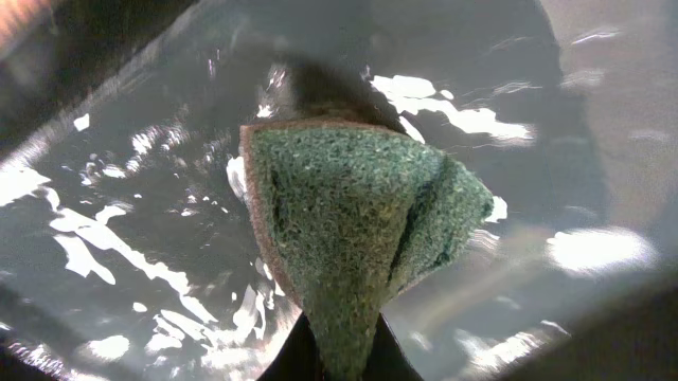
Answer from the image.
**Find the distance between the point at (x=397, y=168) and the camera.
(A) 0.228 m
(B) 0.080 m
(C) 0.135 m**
B

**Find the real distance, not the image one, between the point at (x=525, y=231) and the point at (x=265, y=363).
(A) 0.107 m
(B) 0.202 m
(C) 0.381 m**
A

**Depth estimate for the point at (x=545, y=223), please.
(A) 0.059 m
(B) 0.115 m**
B

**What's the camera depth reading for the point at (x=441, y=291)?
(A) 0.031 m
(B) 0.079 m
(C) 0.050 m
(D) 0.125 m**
D

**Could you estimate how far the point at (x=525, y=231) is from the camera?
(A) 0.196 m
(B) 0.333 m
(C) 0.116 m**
C

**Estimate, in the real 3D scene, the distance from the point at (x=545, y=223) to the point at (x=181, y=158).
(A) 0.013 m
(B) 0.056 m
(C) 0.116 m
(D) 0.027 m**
C

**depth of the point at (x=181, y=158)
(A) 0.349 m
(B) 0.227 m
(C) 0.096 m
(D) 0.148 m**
C

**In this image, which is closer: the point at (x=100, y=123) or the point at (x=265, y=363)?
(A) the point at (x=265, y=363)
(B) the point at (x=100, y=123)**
B

